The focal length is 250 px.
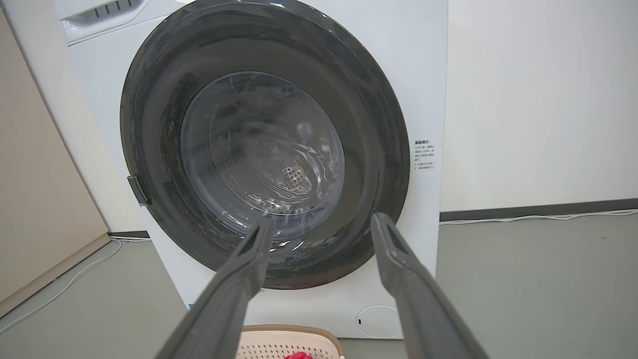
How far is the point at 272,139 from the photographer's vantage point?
17.49 inches

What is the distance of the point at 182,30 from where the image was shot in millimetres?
333

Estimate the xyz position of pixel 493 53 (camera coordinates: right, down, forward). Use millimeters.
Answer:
(581, -418, 789)

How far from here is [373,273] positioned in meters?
0.471

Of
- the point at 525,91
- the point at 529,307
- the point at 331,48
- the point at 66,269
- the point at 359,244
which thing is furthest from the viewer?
the point at 66,269

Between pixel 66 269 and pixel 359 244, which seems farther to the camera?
pixel 66 269

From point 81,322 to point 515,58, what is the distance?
174.7cm

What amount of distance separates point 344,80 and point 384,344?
58.5cm

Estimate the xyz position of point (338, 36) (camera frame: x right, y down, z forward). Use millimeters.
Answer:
(25, -172, 291)

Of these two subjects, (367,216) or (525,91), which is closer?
(367,216)

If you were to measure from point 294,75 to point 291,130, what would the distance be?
109 millimetres

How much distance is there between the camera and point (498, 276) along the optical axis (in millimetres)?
695

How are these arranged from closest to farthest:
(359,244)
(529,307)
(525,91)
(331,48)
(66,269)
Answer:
(331,48), (359,244), (529,307), (525,91), (66,269)

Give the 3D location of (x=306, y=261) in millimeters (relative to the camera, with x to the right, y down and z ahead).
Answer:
(-20, 149, 451)

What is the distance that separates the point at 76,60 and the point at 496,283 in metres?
1.086

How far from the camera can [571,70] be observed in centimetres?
76.4

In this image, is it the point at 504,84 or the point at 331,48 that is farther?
the point at 504,84

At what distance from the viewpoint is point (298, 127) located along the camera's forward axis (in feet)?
1.376

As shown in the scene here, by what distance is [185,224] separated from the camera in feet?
1.576

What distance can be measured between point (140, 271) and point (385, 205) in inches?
46.27

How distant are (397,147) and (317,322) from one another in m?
0.445

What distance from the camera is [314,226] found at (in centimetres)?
44.1

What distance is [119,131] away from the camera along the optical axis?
17.56 inches
